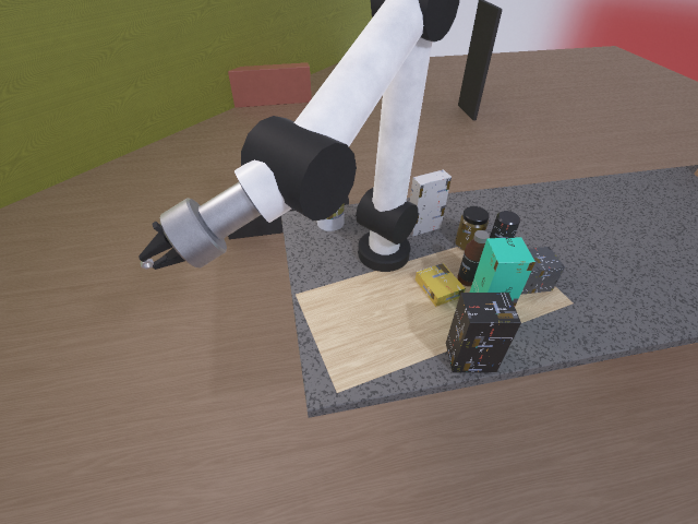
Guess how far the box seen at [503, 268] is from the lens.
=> 72.7 cm
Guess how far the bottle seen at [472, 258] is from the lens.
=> 87.8 cm
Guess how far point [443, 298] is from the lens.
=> 88.2 cm
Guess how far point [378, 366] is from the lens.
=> 78.1 cm
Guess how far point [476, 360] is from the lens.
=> 74.2 cm
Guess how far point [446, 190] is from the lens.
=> 100.8 cm
